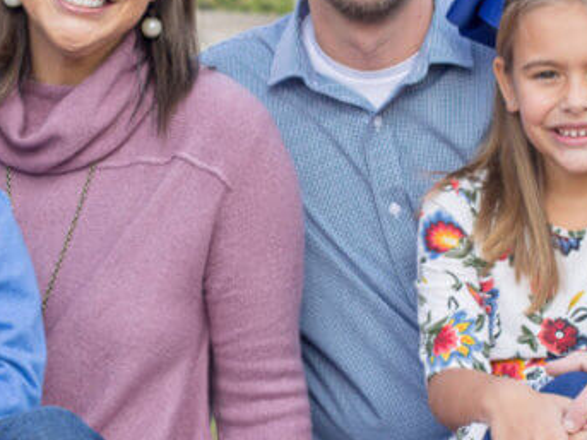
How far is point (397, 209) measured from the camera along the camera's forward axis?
3230 mm

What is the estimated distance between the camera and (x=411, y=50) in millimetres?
3435

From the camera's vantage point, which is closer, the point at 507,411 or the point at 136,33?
the point at 507,411

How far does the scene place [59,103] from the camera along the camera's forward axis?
3017 millimetres

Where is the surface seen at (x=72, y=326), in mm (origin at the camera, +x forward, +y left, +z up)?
(2946, 445, -214)

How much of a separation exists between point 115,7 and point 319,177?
0.64m

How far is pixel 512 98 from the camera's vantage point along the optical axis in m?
3.00

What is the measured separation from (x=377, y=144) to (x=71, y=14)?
2.50 ft

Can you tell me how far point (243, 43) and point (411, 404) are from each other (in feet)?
3.20

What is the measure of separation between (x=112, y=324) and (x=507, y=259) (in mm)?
795

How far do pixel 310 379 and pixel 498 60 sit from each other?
81cm

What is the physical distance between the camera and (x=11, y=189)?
3.04 meters

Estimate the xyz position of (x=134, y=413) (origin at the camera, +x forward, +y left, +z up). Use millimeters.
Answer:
(2975, 324, -393)

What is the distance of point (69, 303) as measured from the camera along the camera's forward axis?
2956 mm

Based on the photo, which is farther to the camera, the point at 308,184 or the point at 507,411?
the point at 308,184

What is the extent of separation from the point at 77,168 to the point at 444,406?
2.90ft

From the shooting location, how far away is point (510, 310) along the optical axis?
9.60 feet

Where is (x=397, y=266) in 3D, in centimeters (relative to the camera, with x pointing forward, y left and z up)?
(322, -23, -10)

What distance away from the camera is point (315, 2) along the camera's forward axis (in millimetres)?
3453

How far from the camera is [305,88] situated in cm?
338
